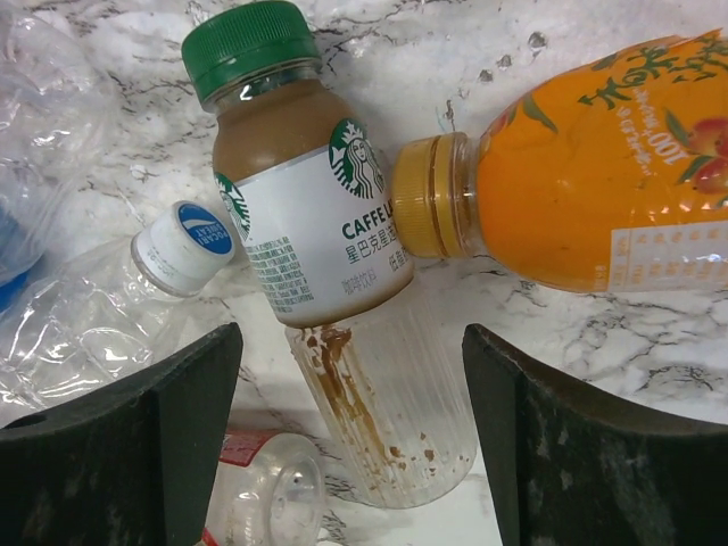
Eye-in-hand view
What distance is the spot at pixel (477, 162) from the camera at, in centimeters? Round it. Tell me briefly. About 13 cm.
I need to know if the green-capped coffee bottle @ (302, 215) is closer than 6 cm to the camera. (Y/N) N
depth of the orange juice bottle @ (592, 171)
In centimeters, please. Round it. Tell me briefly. 10 cm, roughly.
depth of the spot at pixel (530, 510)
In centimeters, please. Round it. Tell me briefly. Roughly 9 cm from the viewpoint.
